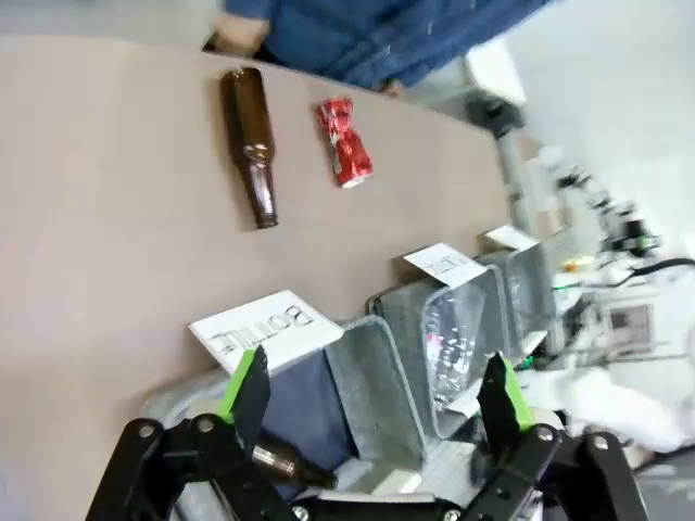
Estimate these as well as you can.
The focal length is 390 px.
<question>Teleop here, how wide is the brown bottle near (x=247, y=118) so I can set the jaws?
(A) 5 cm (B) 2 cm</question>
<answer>(A) 5 cm</answer>
